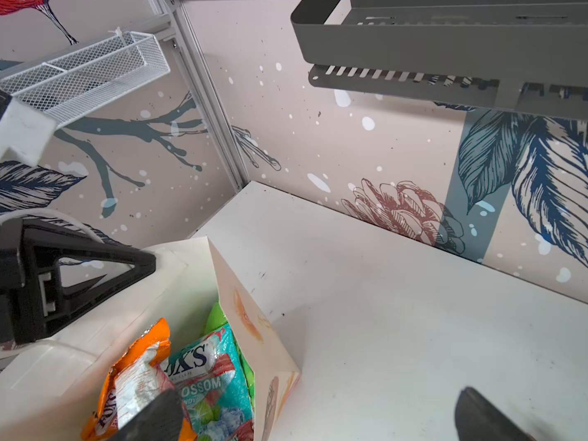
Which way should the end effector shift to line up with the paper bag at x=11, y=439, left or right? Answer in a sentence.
To grasp the paper bag at x=11, y=439, the jaws have to slide left.
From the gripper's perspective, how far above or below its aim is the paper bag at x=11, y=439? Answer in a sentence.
In the wrist camera image, the vertical offset of the paper bag at x=11, y=439 from the gripper's pointing line is 5.1 in down.
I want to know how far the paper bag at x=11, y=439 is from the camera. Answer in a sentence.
From the viewpoint of this photo, the paper bag at x=11, y=439 is 8.2 in away.
